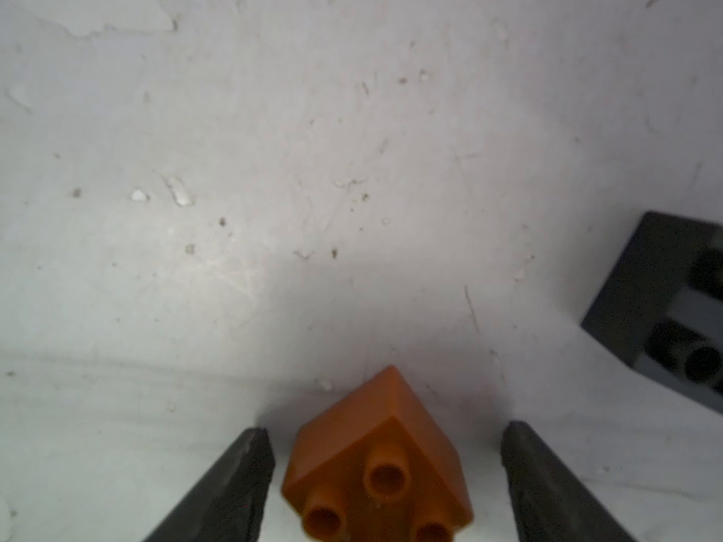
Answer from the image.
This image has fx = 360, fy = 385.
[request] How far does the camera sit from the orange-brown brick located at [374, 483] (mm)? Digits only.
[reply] 74
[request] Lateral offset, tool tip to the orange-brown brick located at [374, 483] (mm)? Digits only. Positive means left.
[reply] +2
